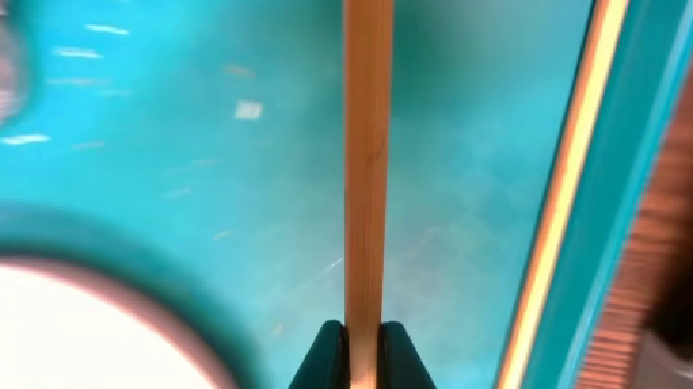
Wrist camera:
The range from the camera to pixel x=147, y=273 is 17.4 cm.
From pixel x=147, y=273 to pixel x=612, y=358 it is 18.5 cm.
The distance between the lens and pixel x=156, y=83 is 14.4 cm.
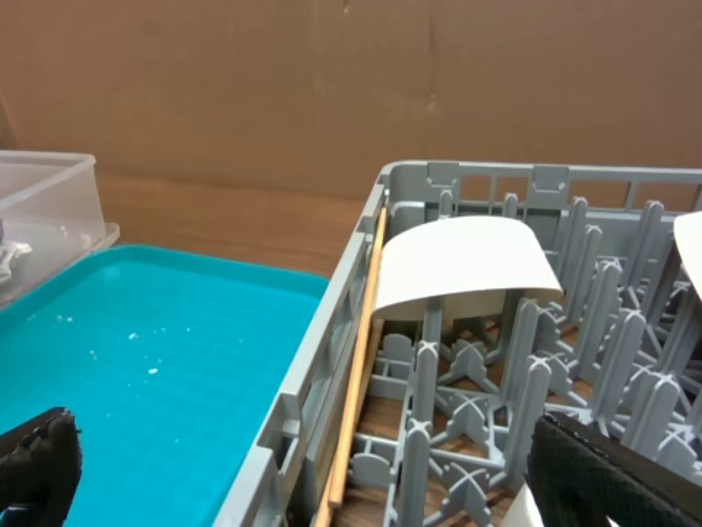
The range from the camera to pixel x=591, y=82 is 51.5 cm.
From pixel x=21, y=432 to pixel x=620, y=34 it is 57.9 cm.
The distance between the lens and pixel x=620, y=34 is 48.8 cm.
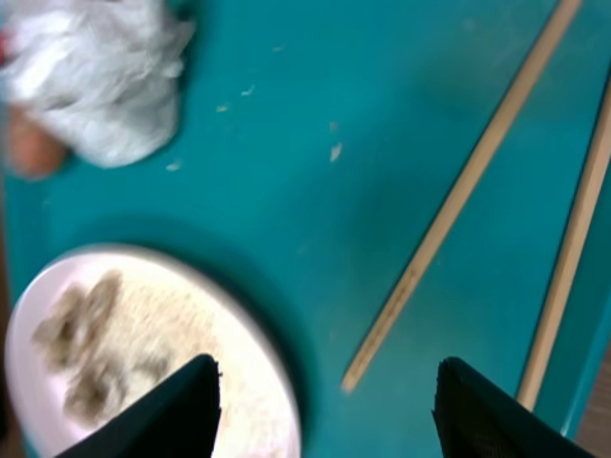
The range from the camera to pixel x=465, y=145 is 16.7 cm.
From pixel x=99, y=163 to pixel x=316, y=229 it is 12.3 cm.
The distance between the lens and pixel x=316, y=229 is 19.5 cm.
